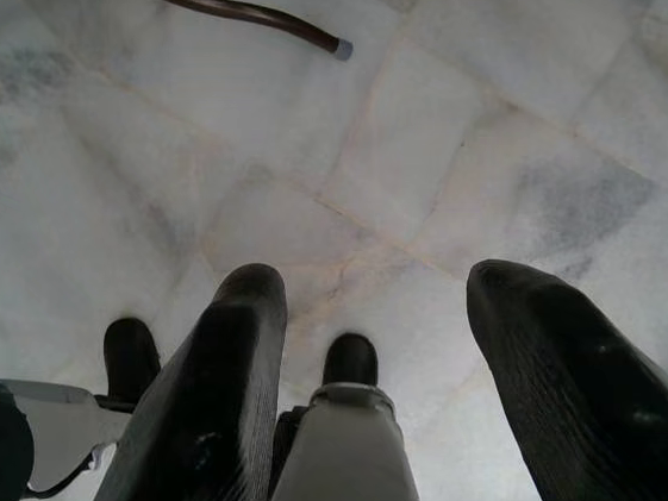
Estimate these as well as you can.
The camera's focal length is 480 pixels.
### Please compute the straight-line distance between the surface at <481, 8> and the surface at <369, 121>. Use cm. Roughly is fine. Format: JSON
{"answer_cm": 23}

### Depth estimate for the surface at <636, 332>, please. Use cm. Roughly is fine. Format: JSON
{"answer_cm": 65}

### Quick one: depth of the surface at <391, 194>, in cm? Roughly is fine. Format: JSON
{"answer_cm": 66}

### i need the depth for the surface at <428, 412>
Use cm. Roughly is fine. Format: JSON
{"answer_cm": 65}

### Distance, the surface at <636, 332> to the surface at <110, 168>, in cm? Roughly is fine. Format: JSON
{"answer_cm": 77}

### Estimate the distance that separates the surface at <81, 144> and the surface at <391, 194>. Use cm. Roughly is fine. Format: JSON
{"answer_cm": 45}

### What's the range from the camera to the surface at <369, 121>, in cm? Roughly is fine. Format: JSON
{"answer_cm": 67}

